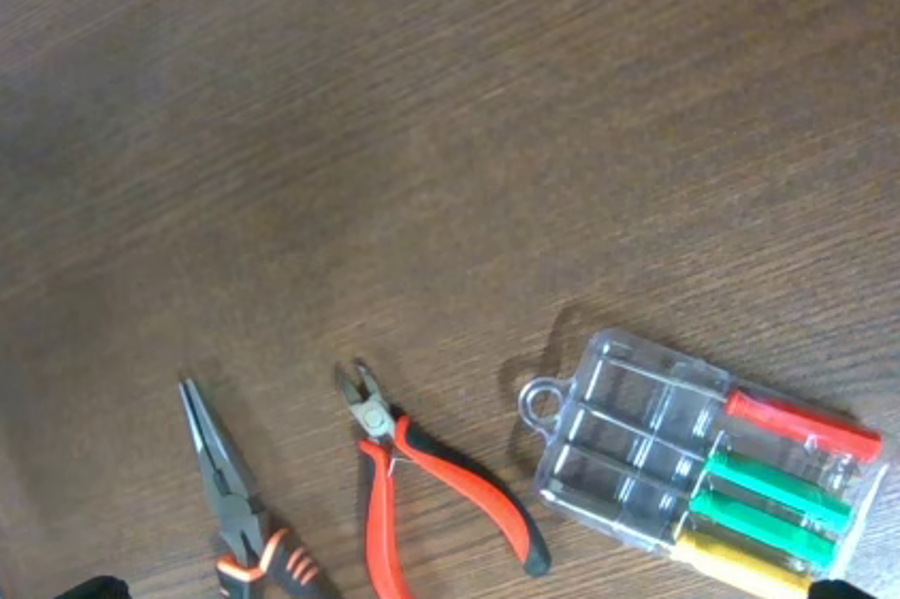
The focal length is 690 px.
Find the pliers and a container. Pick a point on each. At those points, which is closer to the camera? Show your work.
Pliers: at (265, 555), depth: about 28.3 cm
Container: at (730, 478), depth: about 25.3 cm
Depths: 25.3 < 28.3
Answer: container
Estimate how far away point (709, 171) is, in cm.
26.3
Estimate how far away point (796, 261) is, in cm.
25.7
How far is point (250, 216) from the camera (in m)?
0.298
